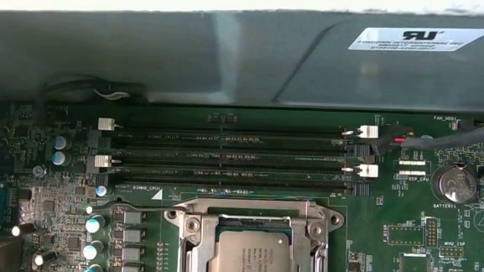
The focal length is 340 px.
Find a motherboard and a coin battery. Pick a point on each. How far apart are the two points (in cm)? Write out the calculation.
Motherboard: at (417, 243), depth: about 18.9 cm
Coin battery: at (454, 182), depth: about 18.4 cm
Difference across the image: about 4.0 cm
Depth difference = 18.9 - 18.4 = 0.5 cm
Distance = sqrt(difference across the image^2 + depth difference^2) = sqrt(4.0^2 + 0.5^2) = 4.0 cm
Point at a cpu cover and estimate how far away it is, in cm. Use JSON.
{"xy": [191, 256], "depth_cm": 18.7}
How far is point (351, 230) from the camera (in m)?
0.191
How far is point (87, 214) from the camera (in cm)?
19.8
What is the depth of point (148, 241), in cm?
19.5
